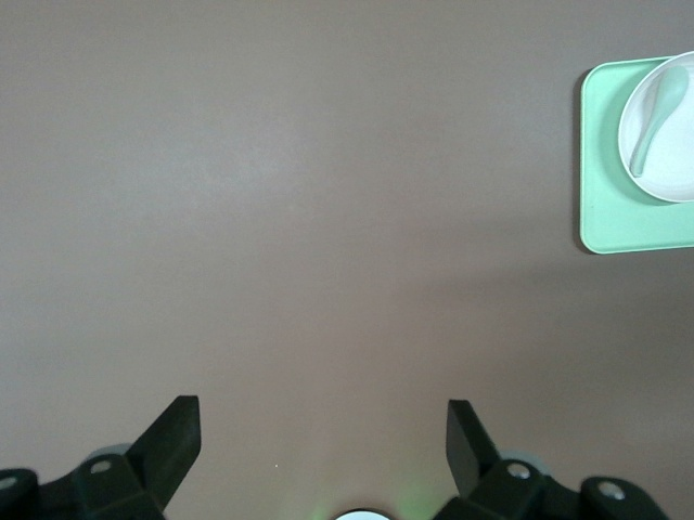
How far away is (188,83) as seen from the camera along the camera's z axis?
60.3cm

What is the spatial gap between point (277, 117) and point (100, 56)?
0.270m

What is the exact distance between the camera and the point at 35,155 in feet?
2.062

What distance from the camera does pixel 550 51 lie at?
0.580 metres

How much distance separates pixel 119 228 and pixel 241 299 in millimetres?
216

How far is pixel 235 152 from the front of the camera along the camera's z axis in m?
0.617

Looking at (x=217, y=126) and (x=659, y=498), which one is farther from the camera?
(x=659, y=498)

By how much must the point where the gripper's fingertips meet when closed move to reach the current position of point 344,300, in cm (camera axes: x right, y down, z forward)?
(0.1, -0.7, 48.5)

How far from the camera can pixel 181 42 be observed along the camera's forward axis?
0.594 meters

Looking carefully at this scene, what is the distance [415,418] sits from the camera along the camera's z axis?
678mm

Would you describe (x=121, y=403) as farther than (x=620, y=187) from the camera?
Yes

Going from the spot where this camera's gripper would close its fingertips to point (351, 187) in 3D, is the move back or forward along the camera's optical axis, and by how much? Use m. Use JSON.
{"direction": "forward", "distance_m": 0.457}

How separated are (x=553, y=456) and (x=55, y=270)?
85.3cm

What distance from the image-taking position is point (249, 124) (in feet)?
2.000

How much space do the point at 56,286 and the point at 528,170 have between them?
2.451 ft

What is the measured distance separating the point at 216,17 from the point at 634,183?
642 millimetres

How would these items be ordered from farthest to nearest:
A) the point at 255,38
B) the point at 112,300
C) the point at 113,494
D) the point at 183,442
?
the point at 112,300
the point at 255,38
the point at 183,442
the point at 113,494

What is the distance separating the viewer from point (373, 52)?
1.929 ft

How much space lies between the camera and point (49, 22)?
1.956 ft

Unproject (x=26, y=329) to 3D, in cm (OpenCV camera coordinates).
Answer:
(-52.5, 10.6, 67.5)

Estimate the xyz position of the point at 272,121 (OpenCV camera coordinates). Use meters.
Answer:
(-0.113, -0.207, 0.608)

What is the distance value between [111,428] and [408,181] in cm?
63.4

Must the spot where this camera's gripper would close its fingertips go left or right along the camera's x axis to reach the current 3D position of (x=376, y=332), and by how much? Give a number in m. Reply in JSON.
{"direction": "right", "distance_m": 0.051}

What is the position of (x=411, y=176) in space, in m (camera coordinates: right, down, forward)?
(0.089, -0.130, 0.615)

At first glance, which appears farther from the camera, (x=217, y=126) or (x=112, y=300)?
(x=112, y=300)

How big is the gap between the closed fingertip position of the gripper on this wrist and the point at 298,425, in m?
0.565

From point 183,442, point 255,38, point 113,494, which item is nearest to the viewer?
point 113,494
